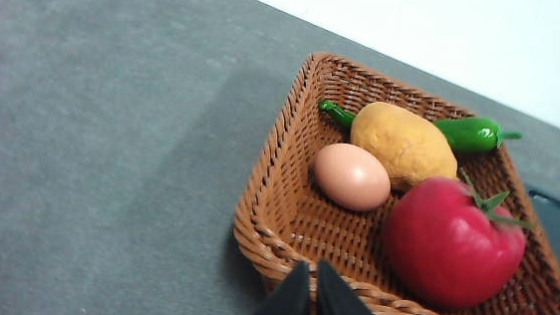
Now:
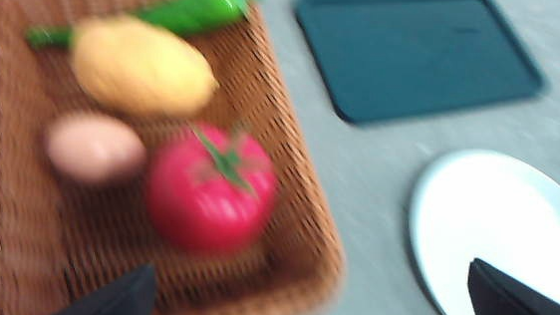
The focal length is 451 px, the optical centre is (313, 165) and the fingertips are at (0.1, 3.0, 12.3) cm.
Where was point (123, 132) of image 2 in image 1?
[380, 168]
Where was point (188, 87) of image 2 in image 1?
[443, 163]
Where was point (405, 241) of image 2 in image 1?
out of view
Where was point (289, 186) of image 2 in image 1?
[526, 272]
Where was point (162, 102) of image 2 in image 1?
[417, 165]
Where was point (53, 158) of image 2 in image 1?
[314, 167]
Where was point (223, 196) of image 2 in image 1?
[481, 225]
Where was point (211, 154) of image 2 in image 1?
[472, 194]
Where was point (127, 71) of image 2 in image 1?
[400, 130]
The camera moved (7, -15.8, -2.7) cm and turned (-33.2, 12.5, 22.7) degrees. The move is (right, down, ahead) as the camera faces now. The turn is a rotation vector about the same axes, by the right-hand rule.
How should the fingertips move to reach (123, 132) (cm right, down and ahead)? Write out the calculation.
Same point in image 1: (380, 168)
Lens distortion: small
With the camera's turn undone = (380, 168) rotated by (33.2, -12.5, -22.7) degrees = (220, -130)
Disparity in y = -130 − 132 = -262 px
Pixels from centre = -130 − 165 = -295 px
Depth = (focal length × move down − pixels from centre × move ahead) / disparity = (451 × (-15.8) − (-295) × (-2.7)) / (-262) = (-7125.8 − 796.5) / (-262) = -7922.3 / (-262) = 30.2 cm
Right of the camera = (x − centre x) × depth / focal length = (123 − 313) × 30.2 / 451 = -12.7 cm
Down from the camera = (y − centre y) × depth / focal length = (132 − 165) × 30.2 / 451 = -2.2 cm
From the fingertips = (right, down, depth) − fingertips = (-12.7, -2.2, 30.2) − (0.1, 3.0, 12.3) = (-12.8, -5.2, 17.9) cm
If I closed now, would that point be between the fingertips? no
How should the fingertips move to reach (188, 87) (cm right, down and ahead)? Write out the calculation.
Same point in image 1: (443, 163)
Lens distortion: small
With the camera's turn undone = (443, 163) rotated by (33.2, -12.5, -22.7) degrees = (286, -164)
Disparity in y = -164 − 87 = -251 px
Pixels from centre = -164 − 165 = -329 px
Depth = (focal length × move down − pixels from centre × move ahead) / disparity = (451 × (-15.8) − (-329) × (-2.7)) / (-251) = (-7125.8 − 888.3) / (-251) = -8014.1 / (-251) = 31.9 cm
Right of the camera = (x − centre x) × depth / focal length = (188 − 313) × 31.9 / 451 = -8.8 cm
Down from the camera = (y − centre y) × depth / focal length = (87 − 165) × 31.9 / 451 = -5.5 cm
From the fingertips = (right, down, depth) − fingertips = (-8.8, -5.5, 31.9) − (0.1, 3.0, 12.3) = (-8.9, -8.5, 19.6) cm
If I closed now, would that point be between the fingertips? no
